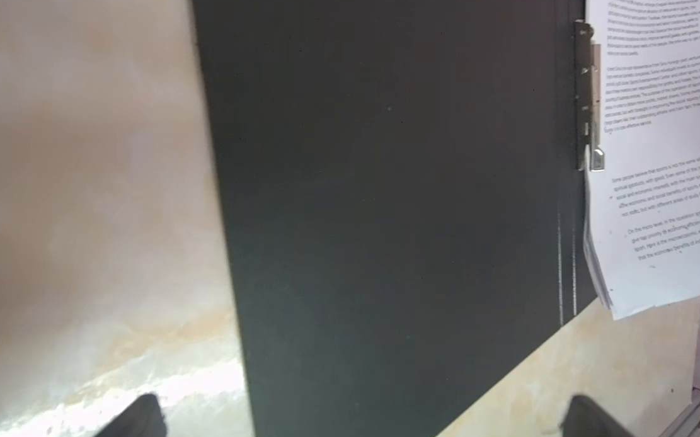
<question>Which has the lower depth value, the spot at (410, 296) or the spot at (125, 302)? Reply in plain English.</question>
<answer>It's the spot at (125, 302).</answer>
<question>Quick one: the spot at (637, 97) nearer the lens than the spot at (11, 271)?</question>
<answer>no</answer>
<question>How far off is the spot at (583, 390) from whoever took this picture? Reply in plain English.</question>
<answer>0.351 metres, roughly.</answer>
<question>What's the camera depth reading for the spot at (154, 180)? Reply in plain English.</question>
<answer>The camera is 0.128 metres from the spot at (154, 180).</answer>
<question>Tell me how far it is between the spot at (11, 271) and the spot at (154, 180). Reply in plain English.</question>
<answer>That's roughly 0.039 metres.</answer>
<question>does the camera sit more than 0.4 metres from the spot at (409, 137)</question>
<answer>no</answer>
